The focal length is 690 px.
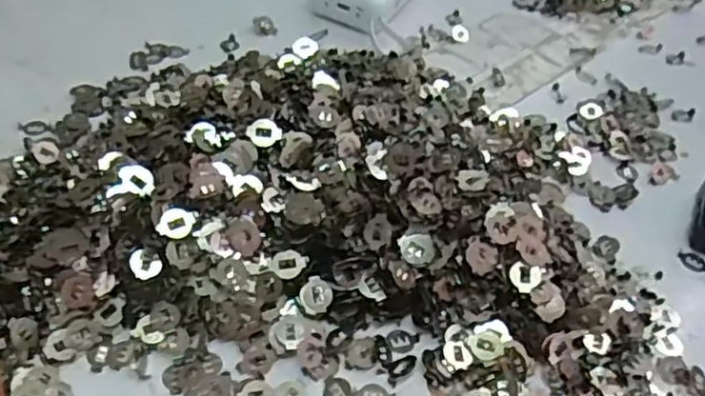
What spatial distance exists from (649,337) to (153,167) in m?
0.312

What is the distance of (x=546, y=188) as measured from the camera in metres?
0.505

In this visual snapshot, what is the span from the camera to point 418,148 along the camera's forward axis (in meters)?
0.423

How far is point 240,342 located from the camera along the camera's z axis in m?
0.381

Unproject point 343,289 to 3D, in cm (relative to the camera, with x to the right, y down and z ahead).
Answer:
(-0.6, 5.3, 39.1)

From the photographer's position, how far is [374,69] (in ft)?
1.772

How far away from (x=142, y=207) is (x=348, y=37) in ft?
0.983

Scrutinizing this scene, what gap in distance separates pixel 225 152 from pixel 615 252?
262mm

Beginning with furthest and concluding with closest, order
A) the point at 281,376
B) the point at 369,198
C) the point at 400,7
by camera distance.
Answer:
1. the point at 400,7
2. the point at 369,198
3. the point at 281,376

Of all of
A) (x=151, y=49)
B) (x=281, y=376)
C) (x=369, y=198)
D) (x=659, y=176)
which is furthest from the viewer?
(x=151, y=49)

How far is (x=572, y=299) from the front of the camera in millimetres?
402

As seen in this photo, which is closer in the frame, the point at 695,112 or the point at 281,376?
the point at 281,376

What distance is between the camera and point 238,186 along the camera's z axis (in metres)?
0.397

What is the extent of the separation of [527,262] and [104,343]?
0.243 meters

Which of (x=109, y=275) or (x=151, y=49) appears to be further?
(x=151, y=49)

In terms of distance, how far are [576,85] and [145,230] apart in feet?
1.303

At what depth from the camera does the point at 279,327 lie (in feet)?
1.249

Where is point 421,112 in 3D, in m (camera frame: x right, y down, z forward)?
(0.047, -0.058, 0.489)

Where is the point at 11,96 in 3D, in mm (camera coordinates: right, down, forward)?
(-264, -78, 526)

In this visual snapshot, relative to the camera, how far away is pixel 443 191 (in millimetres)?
408

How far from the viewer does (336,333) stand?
15.26 inches

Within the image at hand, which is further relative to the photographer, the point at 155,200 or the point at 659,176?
the point at 659,176

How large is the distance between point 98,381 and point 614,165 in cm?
39.5
